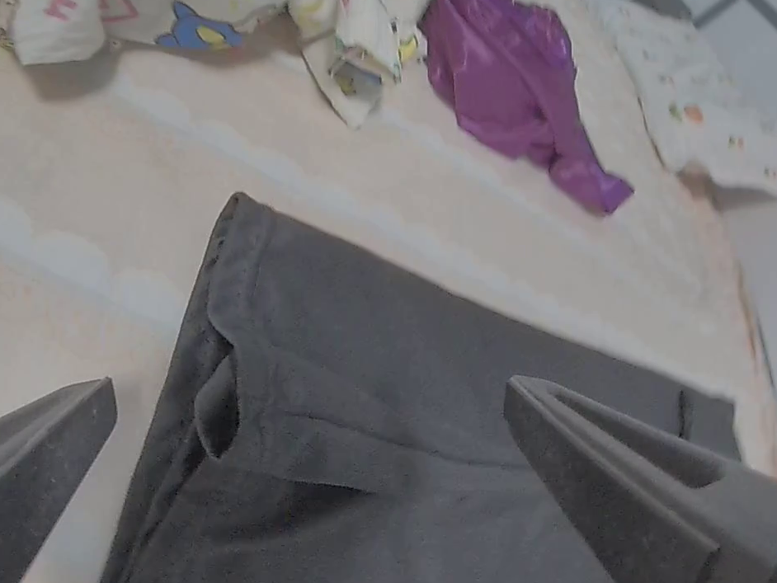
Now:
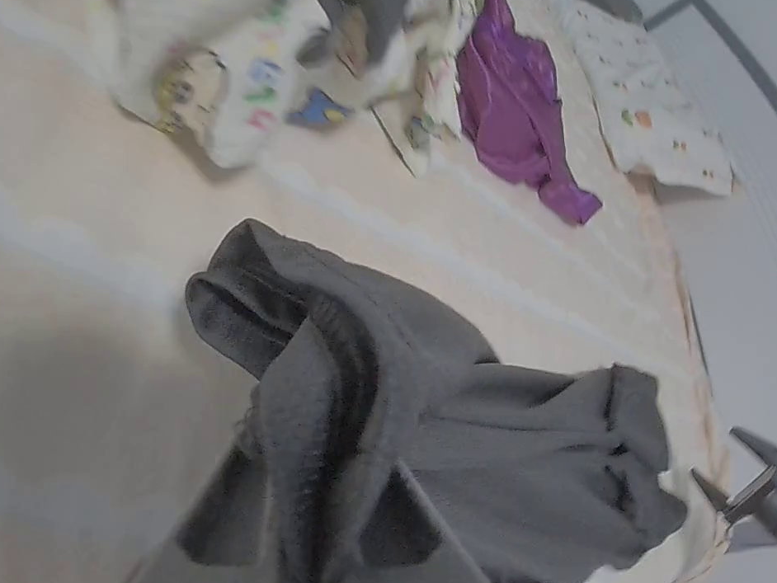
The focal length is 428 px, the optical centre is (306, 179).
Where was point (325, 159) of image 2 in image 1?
[211, 92]
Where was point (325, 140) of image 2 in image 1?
[217, 73]
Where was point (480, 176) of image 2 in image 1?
[458, 143]
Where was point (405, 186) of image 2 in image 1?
[329, 135]
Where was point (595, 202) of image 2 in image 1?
[625, 188]
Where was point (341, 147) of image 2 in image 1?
[240, 83]
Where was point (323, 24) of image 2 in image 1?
out of view
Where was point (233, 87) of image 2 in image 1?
out of view
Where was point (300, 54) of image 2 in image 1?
out of view
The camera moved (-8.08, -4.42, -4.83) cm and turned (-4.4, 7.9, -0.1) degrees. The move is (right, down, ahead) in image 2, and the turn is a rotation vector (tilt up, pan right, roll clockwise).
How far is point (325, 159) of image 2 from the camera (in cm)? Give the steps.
Match in image 1: (211, 92)
Lens distortion: small
Without the rotation = (211, 92) rotated by (4.4, -7.9, 0.1) degrees = (144, 52)
Shift in x = 144 − 325 = -181 px
Pixels from centre = 144 − 306 = -162 px
Depth = (focal length × move right − pixels from centre × move ahead) / shift = (428 × (-8.08) − (-162) × (-4.83)) / (-181) = (-3458.24 − 782.46) / (-181) = -4240.7 / (-181) = 23.4 cm
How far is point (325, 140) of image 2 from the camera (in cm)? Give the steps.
Match in image 1: (217, 73)
Lens distortion: small
Without the rotation = (217, 73) rotated by (4.4, -7.9, 0.1) degrees = (151, 32)
Shift in x = 151 − 325 = -174 px
Pixels from centre = 151 − 306 = -155 px
Depth = (focal length × move right − pixels from centre × move ahead) / shift = (428 × (-8.08) − (-155) × (-4.83)) / (-174) = (-3458.24 − 748.65) / (-174) = -4206.89 / (-174) = 24.2 cm
